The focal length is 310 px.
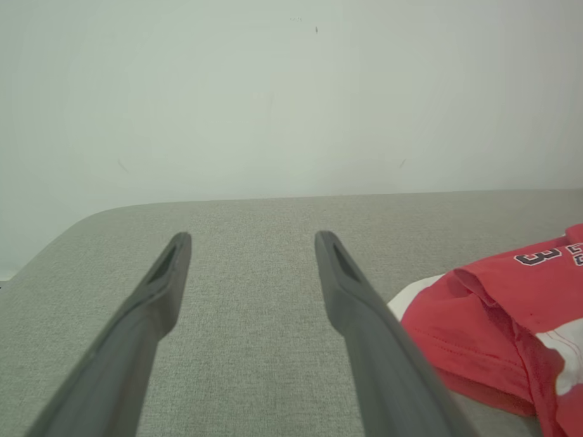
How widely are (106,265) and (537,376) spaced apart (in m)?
0.404

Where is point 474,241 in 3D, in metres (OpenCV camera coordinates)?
(0.206, 0.027, 0.371)

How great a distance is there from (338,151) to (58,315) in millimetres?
560

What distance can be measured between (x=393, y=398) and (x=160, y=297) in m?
0.059

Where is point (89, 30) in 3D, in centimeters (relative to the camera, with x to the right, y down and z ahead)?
(-37.3, -35.3, 52.9)

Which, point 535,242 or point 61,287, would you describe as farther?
point 535,242

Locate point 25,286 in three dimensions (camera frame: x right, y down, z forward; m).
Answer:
(-0.311, 0.080, 0.315)

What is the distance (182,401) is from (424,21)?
26.80 inches

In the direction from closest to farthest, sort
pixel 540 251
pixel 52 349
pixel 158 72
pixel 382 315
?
1. pixel 382 315
2. pixel 52 349
3. pixel 540 251
4. pixel 158 72

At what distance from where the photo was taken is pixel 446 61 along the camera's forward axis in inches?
23.89

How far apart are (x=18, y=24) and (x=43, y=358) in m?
0.643

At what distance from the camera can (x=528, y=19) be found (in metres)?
0.588

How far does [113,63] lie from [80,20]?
0.090 m

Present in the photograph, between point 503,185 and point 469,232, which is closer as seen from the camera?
point 469,232

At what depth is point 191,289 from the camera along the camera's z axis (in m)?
0.296

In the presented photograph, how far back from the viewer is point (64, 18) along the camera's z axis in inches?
20.35

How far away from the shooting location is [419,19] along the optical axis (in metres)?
0.575

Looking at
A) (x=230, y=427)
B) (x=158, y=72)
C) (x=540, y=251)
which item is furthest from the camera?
(x=158, y=72)

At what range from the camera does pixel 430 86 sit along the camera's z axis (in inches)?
24.55

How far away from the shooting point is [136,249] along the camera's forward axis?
0.369m

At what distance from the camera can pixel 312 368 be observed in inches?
9.00

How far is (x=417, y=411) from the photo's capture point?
59mm

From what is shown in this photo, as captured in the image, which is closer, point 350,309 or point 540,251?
point 350,309
